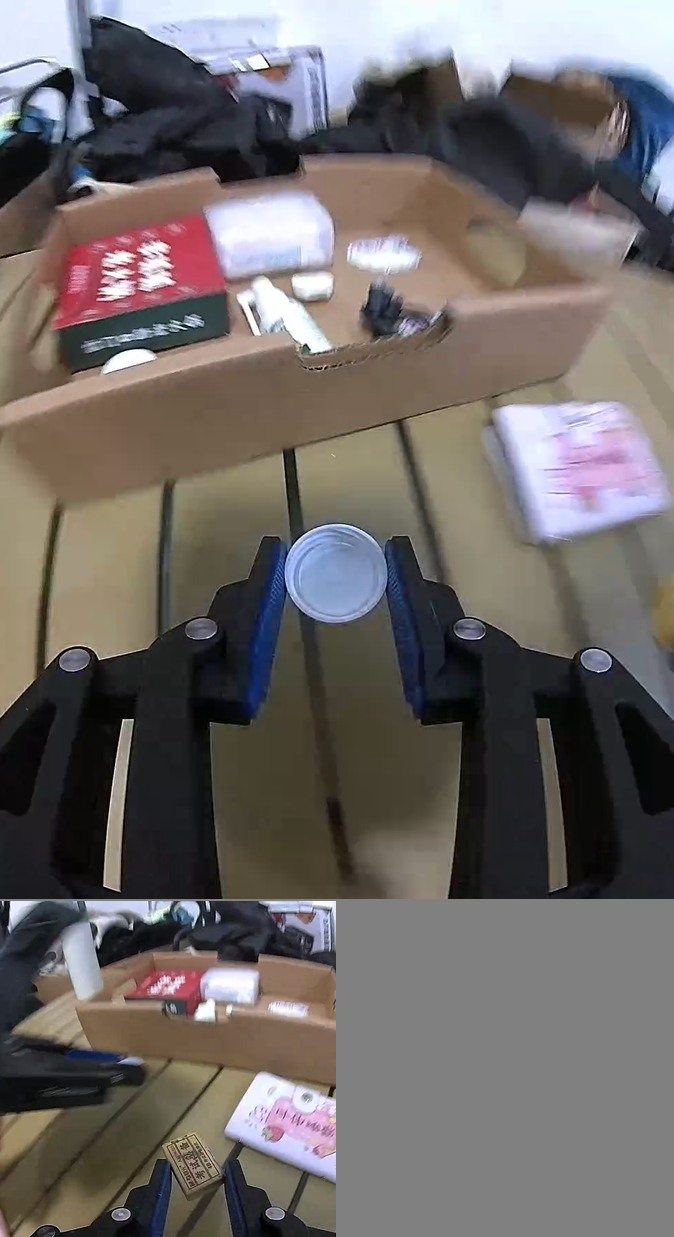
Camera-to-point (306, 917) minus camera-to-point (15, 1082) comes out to 512 mm.
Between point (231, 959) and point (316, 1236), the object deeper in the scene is point (231, 959).
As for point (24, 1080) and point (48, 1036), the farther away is point (48, 1036).
